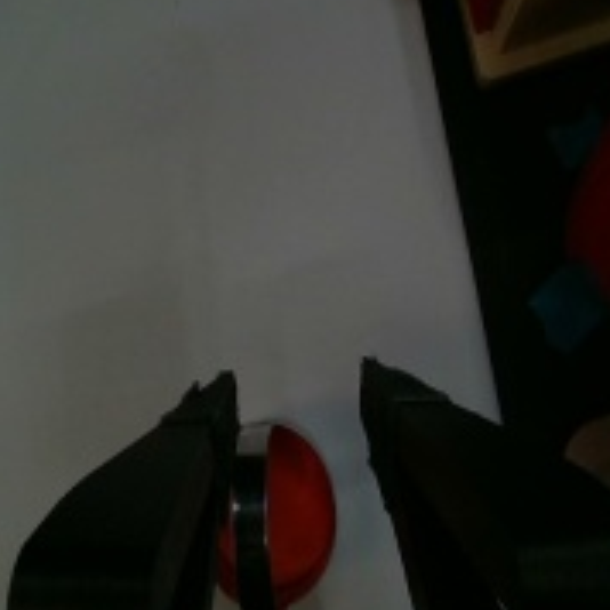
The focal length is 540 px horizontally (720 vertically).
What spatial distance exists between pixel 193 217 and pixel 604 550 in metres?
0.205

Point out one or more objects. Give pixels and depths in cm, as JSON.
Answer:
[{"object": "white cutting board", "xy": [142, 203], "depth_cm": 25.0}, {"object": "round dough disc", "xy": [306, 539], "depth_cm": 19.3}]

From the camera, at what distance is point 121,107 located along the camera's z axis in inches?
10.09

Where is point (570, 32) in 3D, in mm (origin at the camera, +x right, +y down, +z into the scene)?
(116, -89, 244)

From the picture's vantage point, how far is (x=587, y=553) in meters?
0.073

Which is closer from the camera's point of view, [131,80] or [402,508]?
[402,508]

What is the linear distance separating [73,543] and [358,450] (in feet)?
0.562

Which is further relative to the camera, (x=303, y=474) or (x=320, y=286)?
(x=320, y=286)

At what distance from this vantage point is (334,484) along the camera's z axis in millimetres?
232

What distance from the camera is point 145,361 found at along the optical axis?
0.793 feet

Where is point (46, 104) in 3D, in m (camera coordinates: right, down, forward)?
(-0.128, -0.075, 0.259)

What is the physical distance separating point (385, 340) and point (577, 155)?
10.4 centimetres

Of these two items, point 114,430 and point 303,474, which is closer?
point 303,474

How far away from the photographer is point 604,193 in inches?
7.64

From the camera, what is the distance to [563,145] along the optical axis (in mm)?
244

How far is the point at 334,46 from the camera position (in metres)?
0.254

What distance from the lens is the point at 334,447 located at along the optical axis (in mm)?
233

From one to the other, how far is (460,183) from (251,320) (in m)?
0.104
